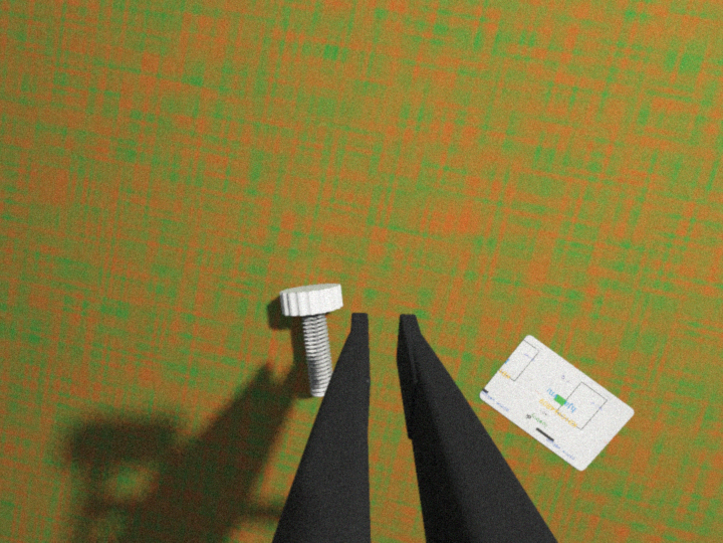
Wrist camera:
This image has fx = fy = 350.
How far is the card laterally from where the fingertips are? Right: 0.122 m
Should the hand be moved left or right to match up with the bolt? Left
to reach the point at 3,66 the gripper should move how much each direction in its frame Left: 0.261 m, up: 0.114 m and forward: 0.170 m
How far is the point at 198,1 from where the fingertips are? 0.254 m
In this image, how far are the gripper's fingertips from the point at 246,387? 0.162 m
Looking at the wrist camera feed, what's the up/down separation between the card and the gripper's pointing line? Down: 0.096 m
How far in front of the end effector tip, along its axis, is the bolt? 0.076 m
What's the remaining forward stroke to the card? 0.072 m
